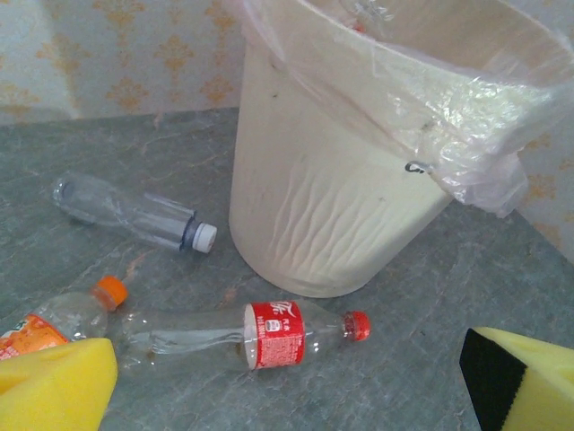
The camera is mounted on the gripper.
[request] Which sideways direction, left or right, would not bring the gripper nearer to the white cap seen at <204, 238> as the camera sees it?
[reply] right
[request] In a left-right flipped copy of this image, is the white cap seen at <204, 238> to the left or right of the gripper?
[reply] right
